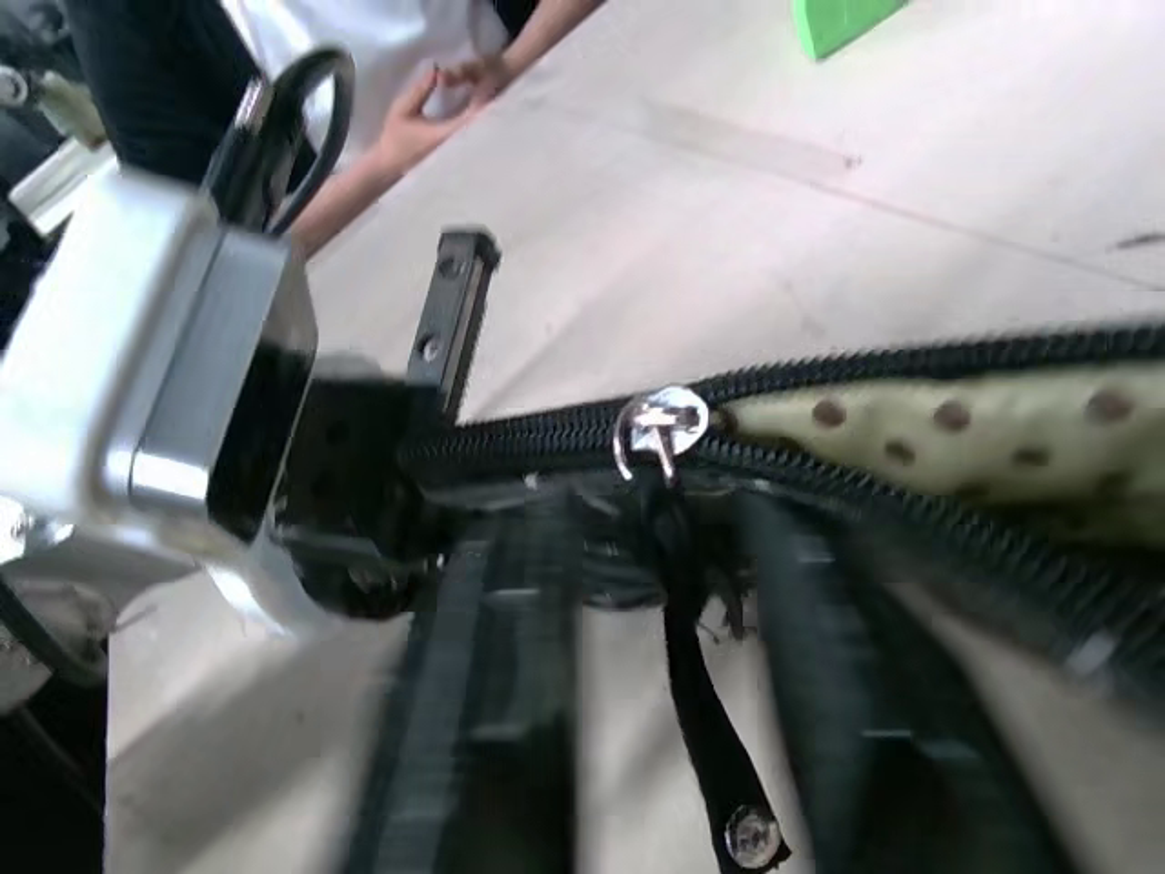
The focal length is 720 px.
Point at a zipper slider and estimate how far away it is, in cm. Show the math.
Location: (665, 423)
Edges: (620, 412), (684, 450)
Span in the image = √((684 − 620)² + (450 − 412)²) = 74 px
Real span ≈ 1.0 cm
Depth = focal length × real span / span in the image = 720 × 1.0 / 74 = 9.7 cm
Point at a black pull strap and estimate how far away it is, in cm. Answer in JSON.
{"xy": [747, 833], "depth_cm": 8.8}
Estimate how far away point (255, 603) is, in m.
0.143
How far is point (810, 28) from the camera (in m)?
0.321
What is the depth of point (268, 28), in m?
0.703
